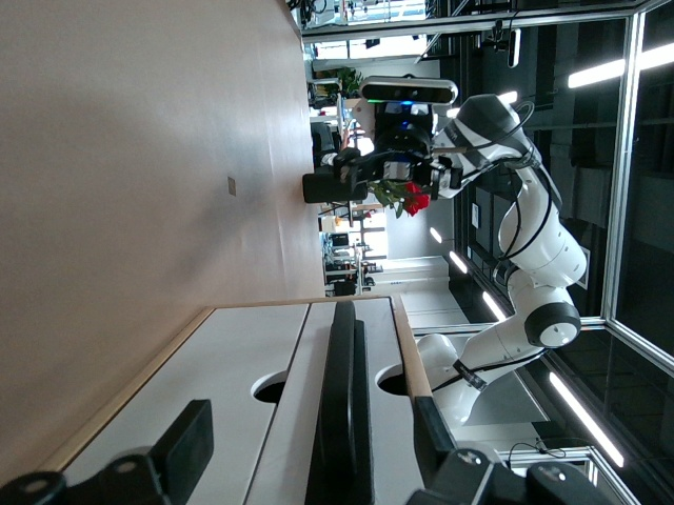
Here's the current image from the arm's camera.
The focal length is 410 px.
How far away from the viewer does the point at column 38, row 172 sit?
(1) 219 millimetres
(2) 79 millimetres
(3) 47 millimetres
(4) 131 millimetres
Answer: 1
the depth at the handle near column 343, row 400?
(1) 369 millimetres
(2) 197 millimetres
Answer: 2
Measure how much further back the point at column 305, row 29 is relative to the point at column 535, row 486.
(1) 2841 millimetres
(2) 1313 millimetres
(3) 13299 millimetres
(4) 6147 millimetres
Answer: 2
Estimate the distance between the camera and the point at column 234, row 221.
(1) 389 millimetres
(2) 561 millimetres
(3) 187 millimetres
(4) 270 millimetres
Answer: 2
